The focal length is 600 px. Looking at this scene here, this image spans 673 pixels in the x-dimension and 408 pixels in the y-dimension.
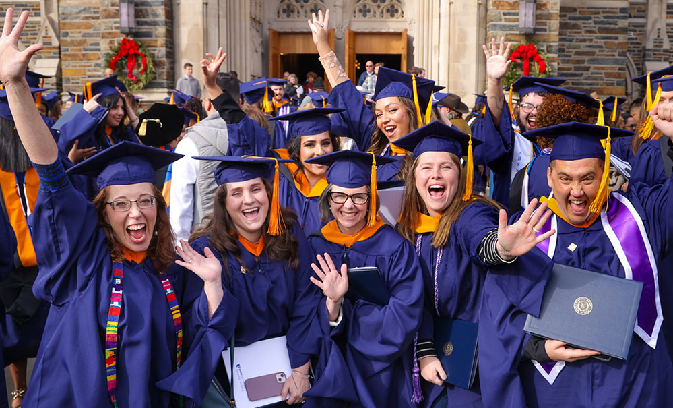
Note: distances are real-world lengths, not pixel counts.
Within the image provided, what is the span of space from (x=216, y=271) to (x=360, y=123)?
89.5 inches

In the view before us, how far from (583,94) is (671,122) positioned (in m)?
0.62

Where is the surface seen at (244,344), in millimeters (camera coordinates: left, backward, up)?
(372, -2467, -573)

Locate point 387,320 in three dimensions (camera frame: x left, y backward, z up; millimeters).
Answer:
(-215, -2521, -488)

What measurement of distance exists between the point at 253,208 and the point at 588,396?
4.97 ft

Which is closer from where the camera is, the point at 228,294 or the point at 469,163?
the point at 228,294

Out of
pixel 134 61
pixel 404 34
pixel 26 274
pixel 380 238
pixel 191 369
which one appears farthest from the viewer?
pixel 404 34

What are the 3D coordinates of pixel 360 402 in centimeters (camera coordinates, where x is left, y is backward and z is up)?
(-10, -258, -85)

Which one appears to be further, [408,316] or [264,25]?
[264,25]

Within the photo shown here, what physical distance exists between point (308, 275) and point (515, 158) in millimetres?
1747

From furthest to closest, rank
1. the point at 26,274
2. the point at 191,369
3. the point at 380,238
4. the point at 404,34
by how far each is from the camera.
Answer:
1. the point at 404,34
2. the point at 26,274
3. the point at 380,238
4. the point at 191,369

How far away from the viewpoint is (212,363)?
2.29m

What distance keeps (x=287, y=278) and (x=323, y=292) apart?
16 cm

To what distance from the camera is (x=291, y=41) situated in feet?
42.6

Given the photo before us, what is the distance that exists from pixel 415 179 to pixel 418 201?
103mm

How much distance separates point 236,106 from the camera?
395 centimetres

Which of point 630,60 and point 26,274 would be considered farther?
point 630,60

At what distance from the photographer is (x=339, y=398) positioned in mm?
2546

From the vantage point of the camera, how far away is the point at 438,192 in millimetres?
2673

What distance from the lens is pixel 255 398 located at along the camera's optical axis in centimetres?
241

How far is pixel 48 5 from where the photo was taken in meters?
15.2

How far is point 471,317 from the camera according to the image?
2.61 meters

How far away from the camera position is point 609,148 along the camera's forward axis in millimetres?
2318
